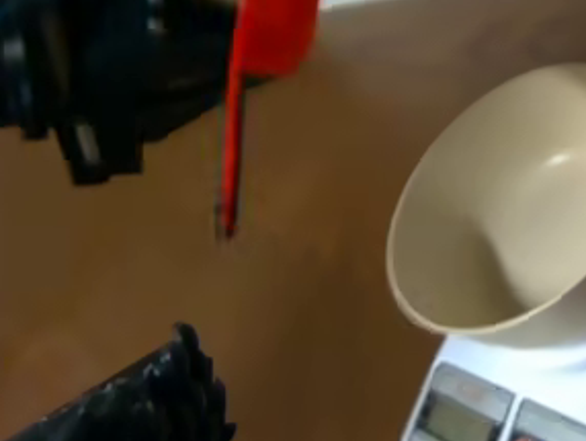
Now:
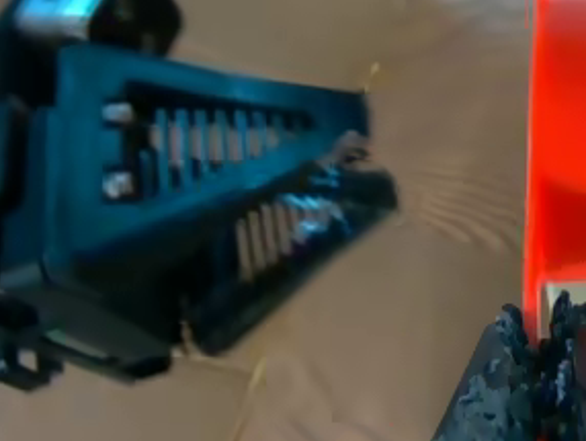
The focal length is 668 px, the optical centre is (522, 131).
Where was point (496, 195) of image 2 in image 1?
[337, 207]
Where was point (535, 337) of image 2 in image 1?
on the gripper
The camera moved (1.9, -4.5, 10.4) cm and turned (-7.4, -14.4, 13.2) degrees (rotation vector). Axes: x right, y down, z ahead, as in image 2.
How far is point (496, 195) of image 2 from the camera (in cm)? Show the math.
Match in image 1: (337, 207)
Lens distortion: small
With the camera's turn undone = (337, 207) rotated by (7.4, 14.4, -13.2) degrees = (520, 139)
Parallax in y = 139 − 195 = -56 px
Pixels from centre = 139 − 131 = 8 px
Depth = (focal length × move down − pixels from centre × move ahead) ÷ parallax = (668 × (-4.5) − 8 × 10.4) ÷ (-56) = (-3006 − 83.2) ÷ (-56) = -3089.2 ÷ (-56) = 55.2 cm
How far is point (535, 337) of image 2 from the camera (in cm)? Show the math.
Match in image 1: it moves with the camera, so can't triangulate
Depth by eye ≈ 8.9 cm
